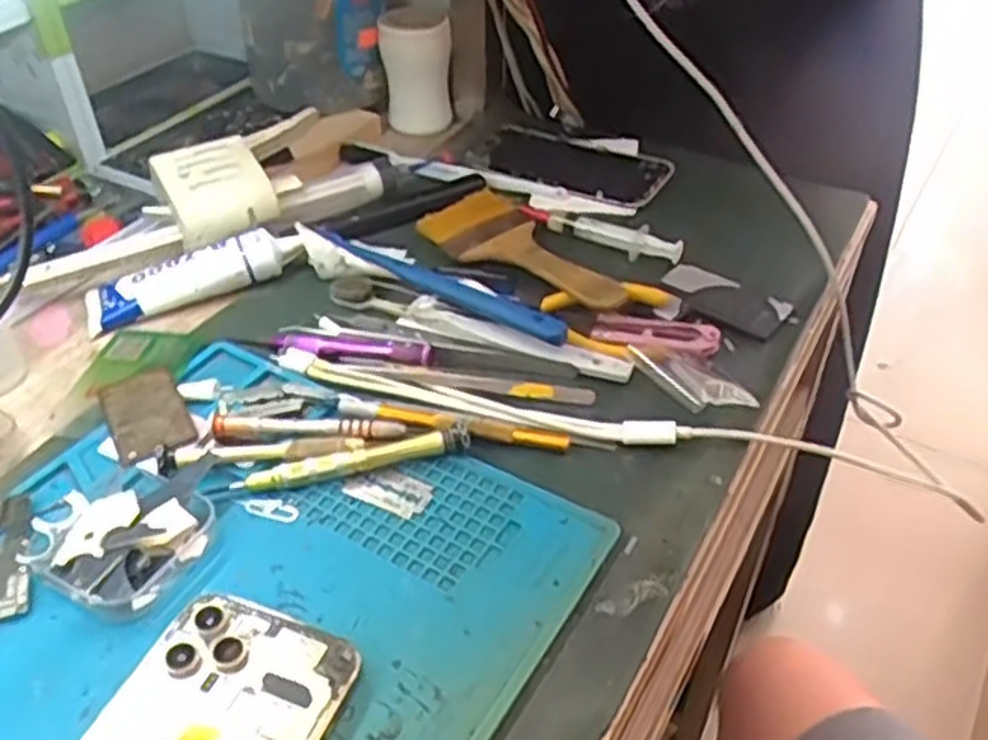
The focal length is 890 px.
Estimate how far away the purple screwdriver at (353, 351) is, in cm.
48.5
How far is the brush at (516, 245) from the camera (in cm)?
54.6
